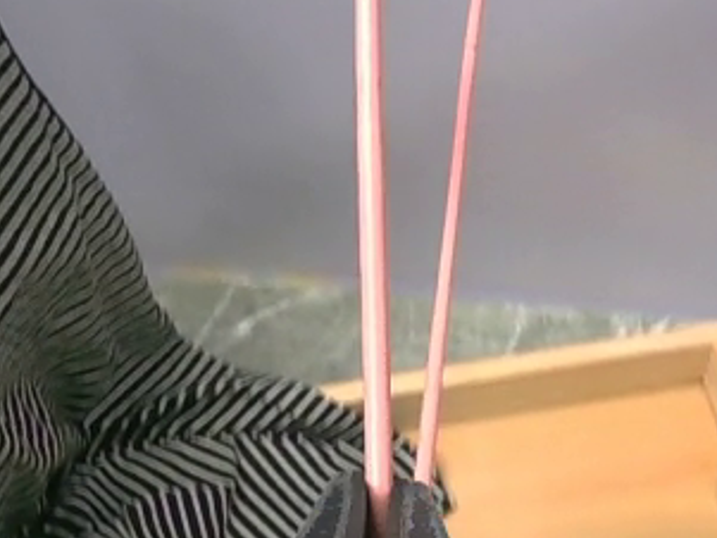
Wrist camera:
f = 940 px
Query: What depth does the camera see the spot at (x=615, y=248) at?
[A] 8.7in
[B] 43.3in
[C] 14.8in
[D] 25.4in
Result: D
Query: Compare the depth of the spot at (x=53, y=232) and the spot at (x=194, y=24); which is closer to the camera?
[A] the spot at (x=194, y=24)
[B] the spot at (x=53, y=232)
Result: B
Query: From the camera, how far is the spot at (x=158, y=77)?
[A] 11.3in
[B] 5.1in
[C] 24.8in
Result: C
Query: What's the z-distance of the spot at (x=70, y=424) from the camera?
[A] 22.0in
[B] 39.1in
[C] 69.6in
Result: A
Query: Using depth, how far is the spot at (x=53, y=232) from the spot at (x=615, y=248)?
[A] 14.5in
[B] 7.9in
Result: A
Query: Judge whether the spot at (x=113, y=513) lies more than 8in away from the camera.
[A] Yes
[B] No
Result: A
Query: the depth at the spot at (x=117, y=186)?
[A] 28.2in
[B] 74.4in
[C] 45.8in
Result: A
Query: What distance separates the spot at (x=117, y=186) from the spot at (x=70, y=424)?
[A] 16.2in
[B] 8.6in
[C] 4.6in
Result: B
